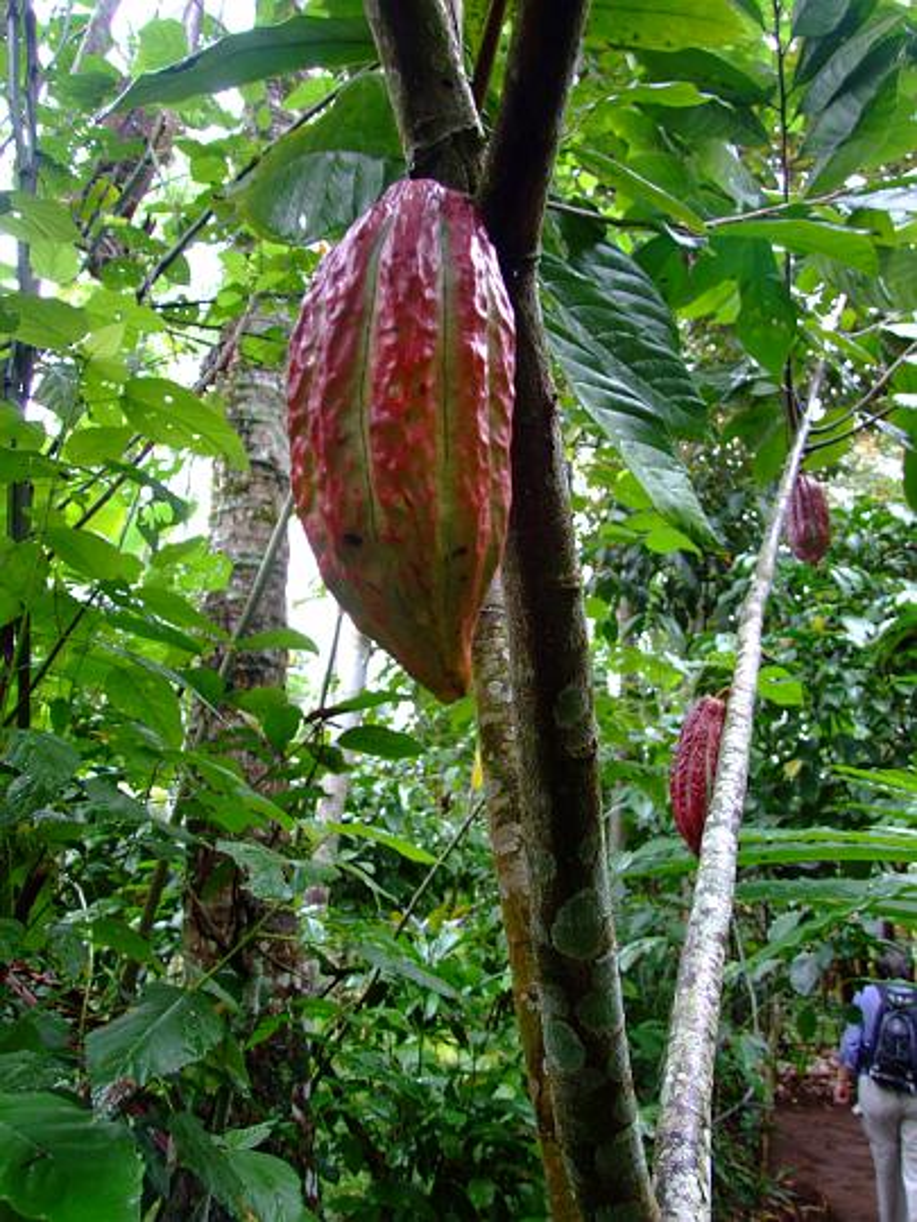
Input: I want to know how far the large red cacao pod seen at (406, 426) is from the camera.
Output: 56 cm.
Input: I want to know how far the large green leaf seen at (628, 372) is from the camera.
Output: 72 cm.
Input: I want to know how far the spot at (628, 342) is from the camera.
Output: 72 cm.
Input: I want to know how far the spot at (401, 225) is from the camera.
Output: 58 cm.
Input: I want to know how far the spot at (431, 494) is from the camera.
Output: 55 cm.
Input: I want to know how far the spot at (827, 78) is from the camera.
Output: 100 cm.
